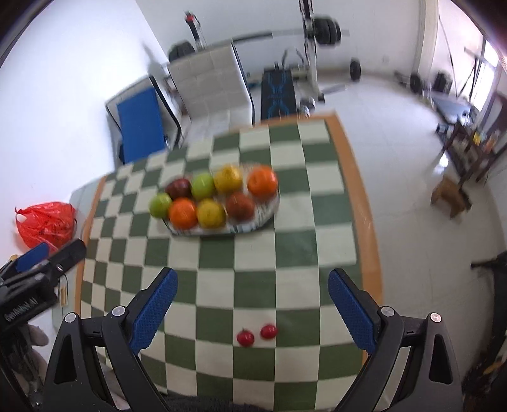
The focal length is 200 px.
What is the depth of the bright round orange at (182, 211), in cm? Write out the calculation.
Real span: about 6.5 cm
Endpoints: (181, 197), (184, 229)
Span in pixels = sqrt((184 - 181)^2 + (229 - 197)^2) = 32 px
Distance = focal length * real span / span in pixels = 200 * 6.5 / 32 = 40.6 cm
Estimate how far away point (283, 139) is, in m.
0.467
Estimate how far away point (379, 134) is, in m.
1.238
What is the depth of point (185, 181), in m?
0.407
